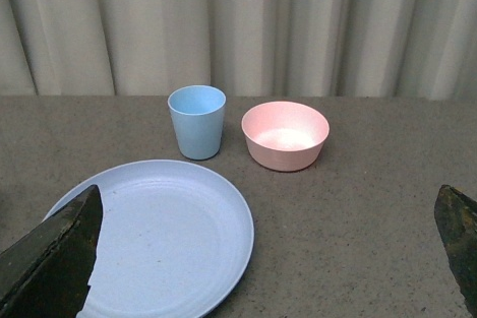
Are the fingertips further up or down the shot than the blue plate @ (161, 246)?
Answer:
Up.
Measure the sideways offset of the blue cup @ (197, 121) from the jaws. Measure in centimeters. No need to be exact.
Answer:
5 centimeters left.
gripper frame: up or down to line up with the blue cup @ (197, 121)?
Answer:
Down.
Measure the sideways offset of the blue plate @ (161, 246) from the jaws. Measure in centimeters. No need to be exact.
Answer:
8 centimeters left.
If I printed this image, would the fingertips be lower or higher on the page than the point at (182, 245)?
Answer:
Higher.
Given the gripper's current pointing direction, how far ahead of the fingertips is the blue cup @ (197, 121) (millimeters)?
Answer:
359 millimeters.
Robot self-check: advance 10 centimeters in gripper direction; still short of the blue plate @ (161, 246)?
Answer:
Yes.
